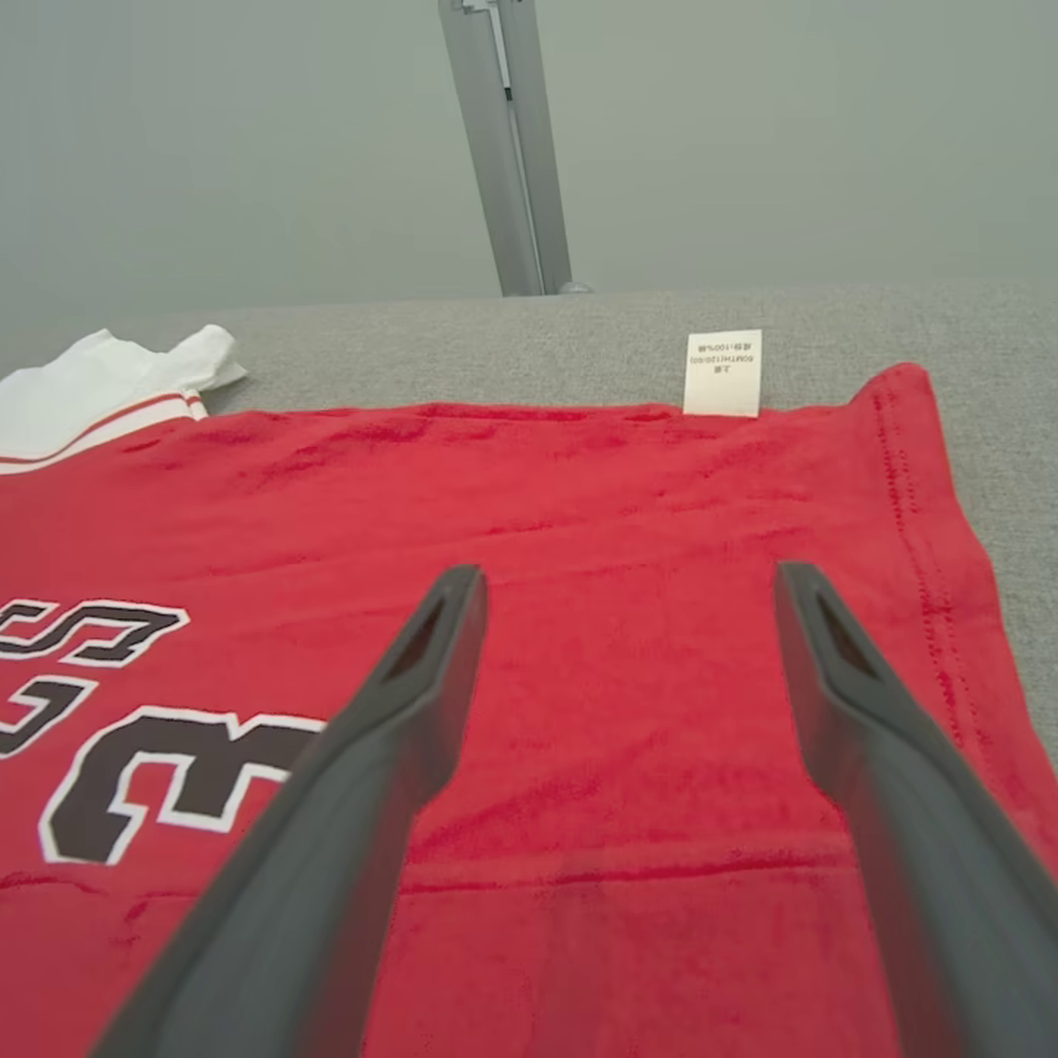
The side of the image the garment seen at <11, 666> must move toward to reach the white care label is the right.
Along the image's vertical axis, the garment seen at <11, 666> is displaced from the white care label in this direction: down.
